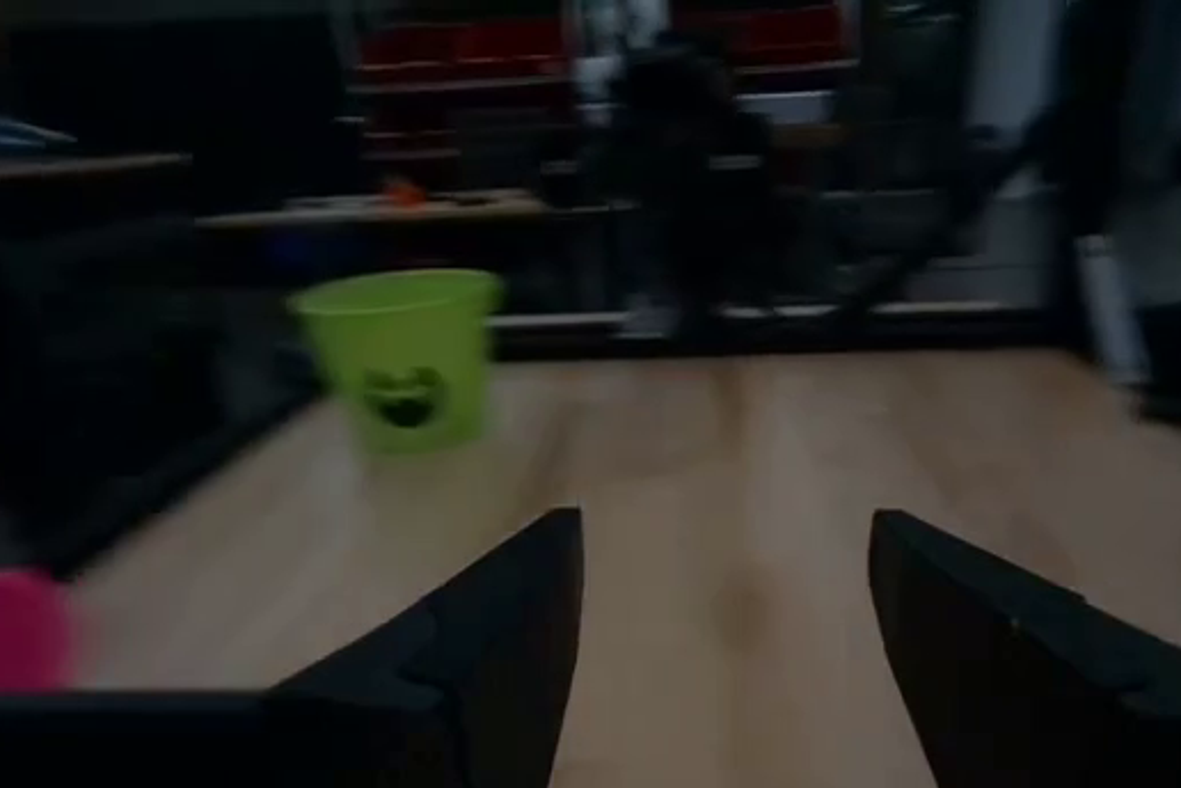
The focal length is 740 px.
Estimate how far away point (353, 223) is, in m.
2.989
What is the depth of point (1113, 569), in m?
0.390
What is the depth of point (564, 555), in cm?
8.8
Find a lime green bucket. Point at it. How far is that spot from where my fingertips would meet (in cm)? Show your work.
Where the fingertips would meet: pixel (737, 548), depth ≈ 11.0 cm
Lime green bucket: pixel (397, 321), depth ≈ 53.5 cm
Forward = object depth - fingertip depth = 53.5 - 11.0 = 42.5 cm
Right of the fingertips ≈ -20.7 cm
Down from the fingertips ≈ -8.9 cm
Distance = sqrt(forward^2 + right^2 + down^2) = sqrt(42.5^2 + (-20.7)^2 + (-8.9)^2) = 48.1 cm
